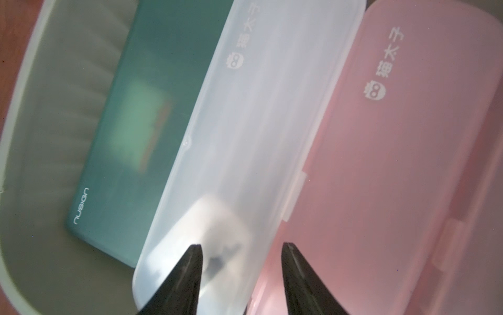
[request] tool tip to the pink case at 394,163, distance please
(in mm)
[reply] 97 millimetres.
[request] teleop check: sideways distance from claw to the white translucent pencil case at 258,122 (mm)?
[reply] Right 7 millimetres.
[request] Measure the sideways offset of the teal case at 136,136 from the jaws. (in mm)
[reply] Left 82 millimetres.
[request] how much up/down does the arm need to go, in the gripper's frame, to face the white translucent pencil case at 258,122 straight on
(in mm)
[reply] Up 55 millimetres.
[request] is the grey-green storage box at 40,136 more right than the gripper fingers
True or false?
[reply] False.
[request] In the approach direction, what's the distance between the fingertips and the white translucent pencil case at 258,122 (mm)?
[reply] 49 millimetres.
[request] How deep is the grey-green storage box at 40,136 relative to the fingertips, in the gripper's pointing direction (mm)?
[reply] 52 millimetres.
[request] Report the distance the teal case at 136,136 lies ahead of the fingertips along the gripper's heading. (in mm)
[reply] 59 millimetres.
